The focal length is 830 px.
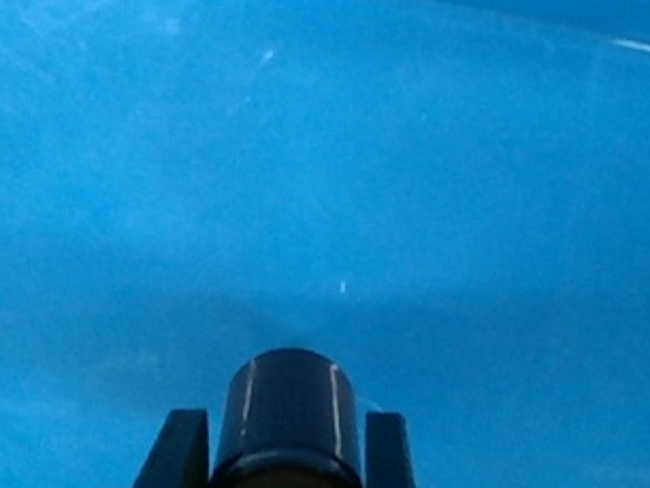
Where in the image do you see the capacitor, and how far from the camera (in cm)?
(282, 478), 14.7 cm

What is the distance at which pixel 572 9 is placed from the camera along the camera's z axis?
0.561ft

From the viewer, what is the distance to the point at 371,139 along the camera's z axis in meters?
0.191

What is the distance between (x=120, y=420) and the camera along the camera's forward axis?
22.1 centimetres

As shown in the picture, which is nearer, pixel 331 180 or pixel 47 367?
pixel 331 180

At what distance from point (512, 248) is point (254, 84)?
0.073m

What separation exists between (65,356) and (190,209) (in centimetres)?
5.3

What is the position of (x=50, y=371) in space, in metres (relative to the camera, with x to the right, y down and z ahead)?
(-0.071, 0.033, 0.217)

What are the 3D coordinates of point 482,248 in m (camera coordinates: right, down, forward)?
(0.038, 0.001, 0.201)

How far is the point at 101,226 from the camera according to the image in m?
0.202

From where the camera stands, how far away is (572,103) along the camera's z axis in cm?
18.7

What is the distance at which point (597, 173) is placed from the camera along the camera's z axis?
7.58 inches

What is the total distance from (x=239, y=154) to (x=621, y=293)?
0.099 m

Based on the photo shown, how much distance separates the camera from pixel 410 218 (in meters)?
0.198

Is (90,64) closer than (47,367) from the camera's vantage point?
Yes

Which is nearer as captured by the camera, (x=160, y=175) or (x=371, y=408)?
(x=160, y=175)

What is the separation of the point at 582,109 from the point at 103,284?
0.123 m

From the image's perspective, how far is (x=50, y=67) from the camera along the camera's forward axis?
188 millimetres
